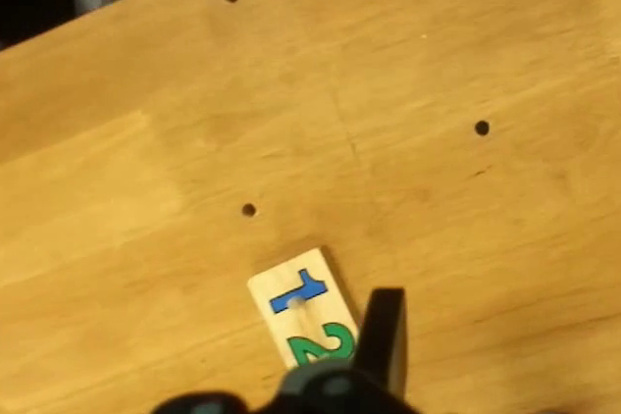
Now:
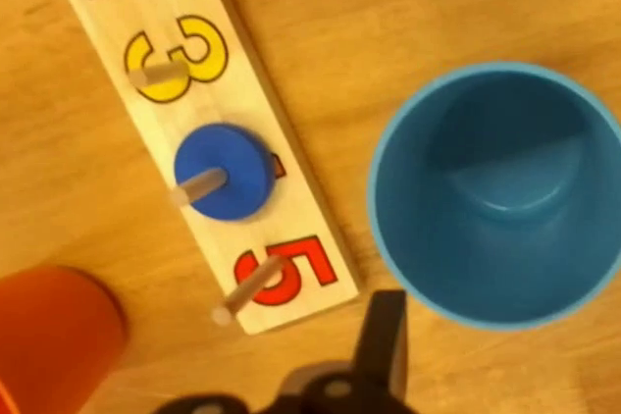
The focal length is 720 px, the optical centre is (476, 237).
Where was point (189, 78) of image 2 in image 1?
out of view
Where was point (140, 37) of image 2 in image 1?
hidden
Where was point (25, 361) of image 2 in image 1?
out of view
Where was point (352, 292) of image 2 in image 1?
out of view
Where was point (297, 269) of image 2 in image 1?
out of view
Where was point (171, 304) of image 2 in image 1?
out of view
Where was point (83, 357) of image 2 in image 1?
out of view
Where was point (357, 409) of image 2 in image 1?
on the gripper
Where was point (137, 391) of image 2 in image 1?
out of view
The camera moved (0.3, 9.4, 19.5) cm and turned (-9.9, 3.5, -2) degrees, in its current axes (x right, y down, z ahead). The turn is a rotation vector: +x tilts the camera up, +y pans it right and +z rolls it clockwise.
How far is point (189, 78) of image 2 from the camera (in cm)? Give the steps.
Same point in image 1: out of view, so can't triangulate
Estimated depth ≈ 27.3 cm
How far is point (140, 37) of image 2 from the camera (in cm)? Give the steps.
Same point in image 1: hidden, so can't triangulate
Estimated depth ≈ 27.1 cm
